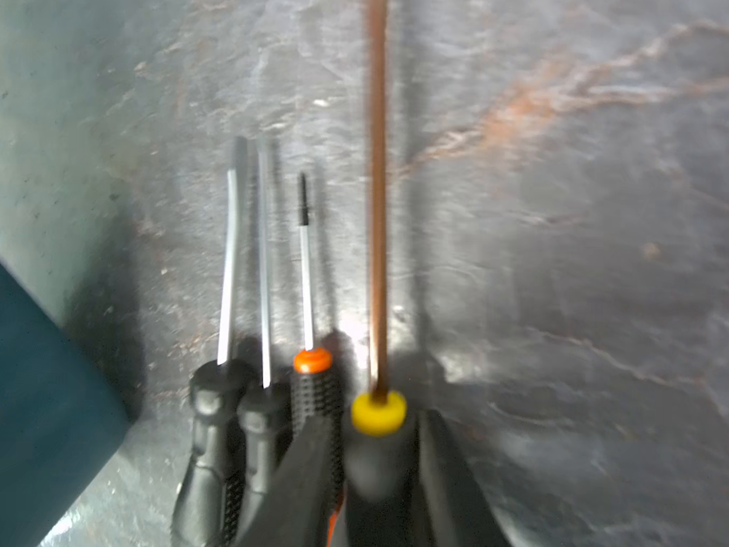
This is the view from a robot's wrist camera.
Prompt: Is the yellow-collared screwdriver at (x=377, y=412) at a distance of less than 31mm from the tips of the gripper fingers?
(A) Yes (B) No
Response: A

